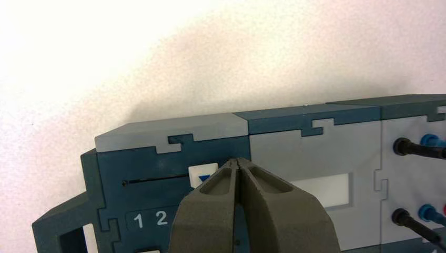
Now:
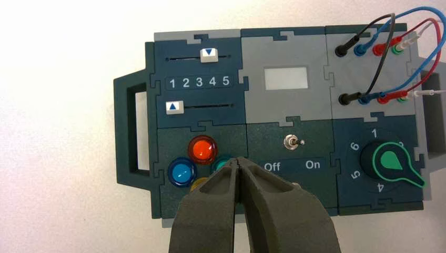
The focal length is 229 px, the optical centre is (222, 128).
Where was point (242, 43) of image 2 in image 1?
[251, 145]
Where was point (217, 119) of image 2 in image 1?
out of view
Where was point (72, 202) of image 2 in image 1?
out of view
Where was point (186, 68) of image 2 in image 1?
[159, 195]
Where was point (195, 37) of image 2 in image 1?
[170, 140]
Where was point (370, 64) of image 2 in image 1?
[440, 162]
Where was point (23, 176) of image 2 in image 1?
out of view
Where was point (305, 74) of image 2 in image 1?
[347, 184]
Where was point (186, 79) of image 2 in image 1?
[162, 213]
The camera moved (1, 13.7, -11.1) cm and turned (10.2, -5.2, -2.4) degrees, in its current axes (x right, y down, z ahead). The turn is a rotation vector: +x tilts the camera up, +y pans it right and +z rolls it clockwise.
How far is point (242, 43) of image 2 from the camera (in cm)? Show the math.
Same point in image 1: (251, 145)
Lens distortion: small
With the camera's turn undone = (251, 145) rotated by (-10.2, 5.2, 2.4) degrees = (272, 189)
Disparity in y = 189 - 43 = 146 px
Pixels from centre = 189 - 128 = 61 px
Depth = (focal length * move down - pixels from centre * move ahead) / disparity = (229 * 13.7 - 61 * (-11.1)) / 146 = (3137.3 - (-677.1)) / 146 = 3814.4 / 146 = 26.1 cm
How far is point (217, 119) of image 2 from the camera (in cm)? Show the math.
Same point in image 1: out of view, so can't triangulate
Depth by eye ~ 25.5 cm
